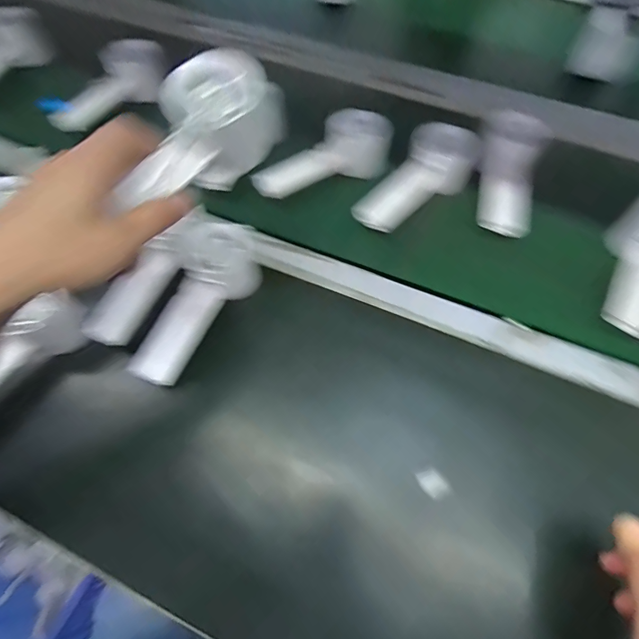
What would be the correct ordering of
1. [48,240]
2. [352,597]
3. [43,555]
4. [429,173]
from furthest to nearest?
[43,555], [352,597], [429,173], [48,240]

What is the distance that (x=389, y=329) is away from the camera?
0.587 metres

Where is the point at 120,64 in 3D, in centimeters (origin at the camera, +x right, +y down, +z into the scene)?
(-26.1, -33.7, 50.4)

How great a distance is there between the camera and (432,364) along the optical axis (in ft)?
1.969

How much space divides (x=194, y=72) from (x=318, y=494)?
57.3 centimetres

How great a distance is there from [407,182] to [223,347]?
30.9 cm

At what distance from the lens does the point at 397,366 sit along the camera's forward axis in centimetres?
60.4

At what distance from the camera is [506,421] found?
57.4cm

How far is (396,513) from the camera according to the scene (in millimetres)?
587

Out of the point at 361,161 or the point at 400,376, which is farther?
the point at 400,376

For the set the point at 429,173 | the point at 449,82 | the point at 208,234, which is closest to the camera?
the point at 208,234

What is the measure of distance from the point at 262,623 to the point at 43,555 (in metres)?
0.646

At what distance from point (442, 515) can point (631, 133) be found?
74.8 centimetres

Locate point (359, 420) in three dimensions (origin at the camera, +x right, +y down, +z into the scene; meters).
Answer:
(0.069, 0.168, 0.614)

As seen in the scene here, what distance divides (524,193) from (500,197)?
33 mm

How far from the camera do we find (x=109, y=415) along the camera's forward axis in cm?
44.4

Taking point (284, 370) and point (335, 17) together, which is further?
point (335, 17)

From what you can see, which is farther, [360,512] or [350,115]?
[360,512]

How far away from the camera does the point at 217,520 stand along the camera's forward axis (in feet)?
1.827

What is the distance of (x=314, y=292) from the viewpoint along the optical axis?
52.1 cm

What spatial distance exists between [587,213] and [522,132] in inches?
7.39

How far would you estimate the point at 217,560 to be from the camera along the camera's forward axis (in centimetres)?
54.8

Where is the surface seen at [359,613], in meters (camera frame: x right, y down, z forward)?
(0.061, 0.434, 0.540)
